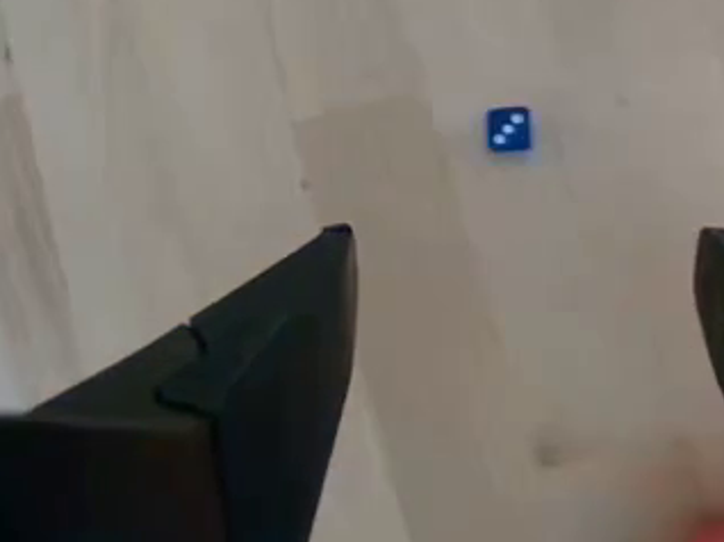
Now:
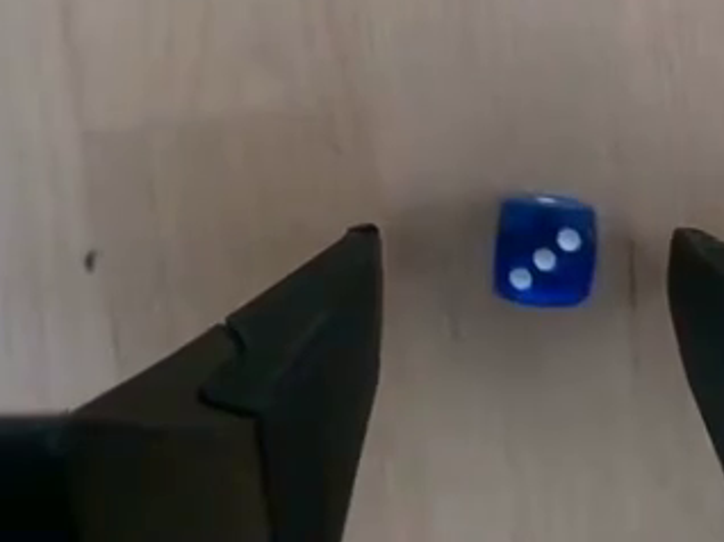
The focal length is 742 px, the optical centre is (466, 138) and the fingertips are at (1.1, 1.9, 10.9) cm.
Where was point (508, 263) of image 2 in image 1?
[493, 132]
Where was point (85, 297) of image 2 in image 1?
[303, 206]
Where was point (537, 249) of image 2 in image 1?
[504, 124]
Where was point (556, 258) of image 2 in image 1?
[513, 127]
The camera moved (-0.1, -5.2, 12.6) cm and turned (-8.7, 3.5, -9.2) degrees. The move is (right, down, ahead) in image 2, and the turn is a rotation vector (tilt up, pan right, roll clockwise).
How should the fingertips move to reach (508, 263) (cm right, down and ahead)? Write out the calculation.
Match in image 1: (493, 132)
Lens distortion: small
Corrected for the turn = (493, 132) rotated by (8.7, -3.5, 9.2) degrees = (458, 20)
Shift in y = 20 - 263 = -243 px
Pixels from centre = 20 - 138 = -118 px
Depth = (focal length · move down - pixels from centre · move ahead) / shift = (742 · (-5.2) - (-118) · 12.6) / (-243) = (-3858.4 - (-1486.8)) / (-243) = -2371.6 / (-243) = 9.8 cm
Right of the camera = (x - centre x) · depth / focal length = (508 - 466) · 9.8 / 742 = 0.6 cm
Down from the camera = (y - centre y) · depth / focal length = (263 - 138) · 9.8 / 742 = 1.7 cm
From the fingertips = (right, down, depth) - fingertips = (0.6, 1.7, 9.8) - (1.1, 1.9, 10.9) = (-0.5, -0.2, -1.1) cm
Is that point where the fingertips would close? yes
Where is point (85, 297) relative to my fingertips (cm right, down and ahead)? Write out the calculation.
Match in image 1: (303, 206)
Lens distortion: small
Corrected for the turn = (303, 206) rotated by (8.7, -3.5, 9.2) degrees = (255, 63)
Shift in y = 63 - 297 = -234 px
Pixels from centre = 63 - 138 = -75 px
Depth = (focal length · move down - pixels from centre · move ahead) / shift = (742 · (-5.2) - (-75) · 12.6) / (-234) = (-3858.4 - (-945)) / (-234) = -2913.4 / (-234) = 12.5 cm
Right of the camera = (x - centre x) · depth / focal length = (85 - 466) · 12.5 / 742 = -6.4 cm
Down from the camera = (y - centre y) · depth / focal length = (297 - 138) · 12.5 / 742 = 2.7 cm
From the fingertips = (right, down, depth) - fingertips = (-6.4, 2.7, 12.5) - (1.1, 1.9, 10.9) = (-7.5, 0.8, 1.6) cm
Is that point where the fingertips would close? no
